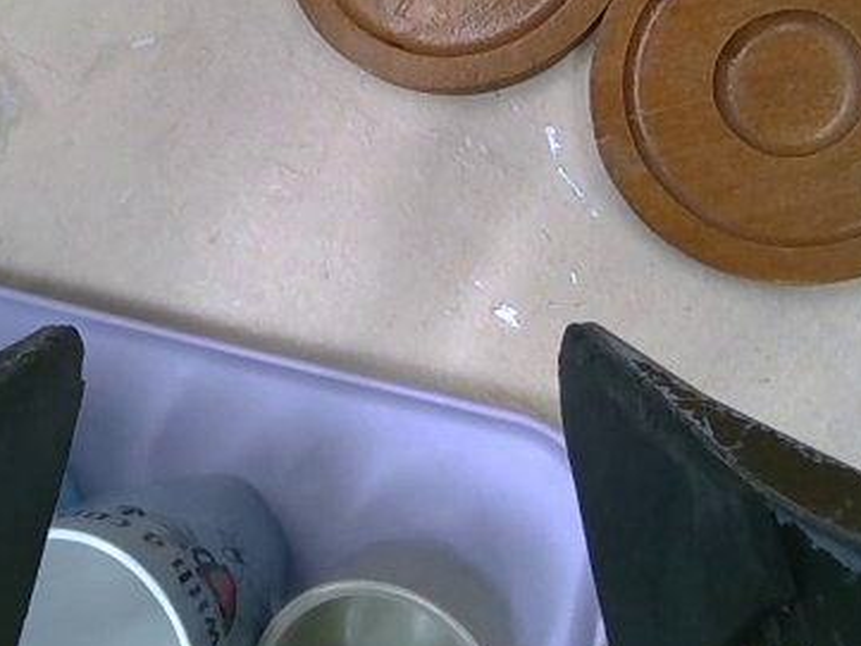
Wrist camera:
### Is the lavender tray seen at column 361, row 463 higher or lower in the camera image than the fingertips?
Lower.

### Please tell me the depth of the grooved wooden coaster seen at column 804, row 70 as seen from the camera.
Approximately 25.5 cm.

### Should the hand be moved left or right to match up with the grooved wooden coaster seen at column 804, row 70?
Right.

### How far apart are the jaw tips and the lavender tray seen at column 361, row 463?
Approximately 14.9 cm.

